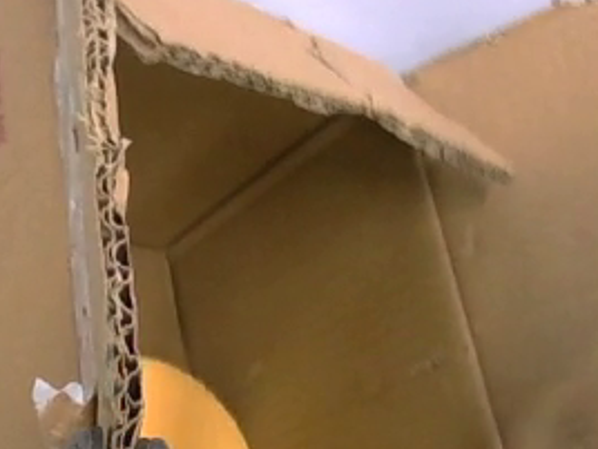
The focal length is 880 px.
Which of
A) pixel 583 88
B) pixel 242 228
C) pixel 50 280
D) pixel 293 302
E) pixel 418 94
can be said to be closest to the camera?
pixel 50 280

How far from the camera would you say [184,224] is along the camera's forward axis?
48.2 centimetres

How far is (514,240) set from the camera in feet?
1.18

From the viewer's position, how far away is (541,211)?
1.160 ft

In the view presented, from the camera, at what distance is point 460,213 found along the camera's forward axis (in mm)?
383

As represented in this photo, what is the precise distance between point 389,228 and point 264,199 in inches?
3.30

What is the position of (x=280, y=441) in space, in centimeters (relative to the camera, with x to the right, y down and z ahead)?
(-0.9, 10.5, 41.7)

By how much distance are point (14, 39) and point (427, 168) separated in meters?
0.23

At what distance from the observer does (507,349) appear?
1.167 ft

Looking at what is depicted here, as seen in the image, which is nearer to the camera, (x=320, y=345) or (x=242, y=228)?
(x=320, y=345)

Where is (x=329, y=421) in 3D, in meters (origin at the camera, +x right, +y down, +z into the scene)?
(0.014, 0.091, 0.403)

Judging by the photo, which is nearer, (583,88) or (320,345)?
(583,88)

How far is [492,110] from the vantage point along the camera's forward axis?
37.7cm

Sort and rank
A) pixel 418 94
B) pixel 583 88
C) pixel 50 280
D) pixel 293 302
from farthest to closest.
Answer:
1. pixel 293 302
2. pixel 418 94
3. pixel 583 88
4. pixel 50 280

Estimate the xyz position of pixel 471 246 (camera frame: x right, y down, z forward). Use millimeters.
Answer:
(70, 10, 376)

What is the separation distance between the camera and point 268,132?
1.430 feet

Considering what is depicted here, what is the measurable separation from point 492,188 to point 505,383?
7.8 cm

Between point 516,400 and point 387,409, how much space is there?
0.197 feet

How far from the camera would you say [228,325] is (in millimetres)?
455

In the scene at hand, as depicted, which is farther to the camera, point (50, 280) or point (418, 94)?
point (418, 94)

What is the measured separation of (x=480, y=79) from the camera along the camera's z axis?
1.257 ft

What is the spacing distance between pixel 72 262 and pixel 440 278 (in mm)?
248

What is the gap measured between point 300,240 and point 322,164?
3.9cm
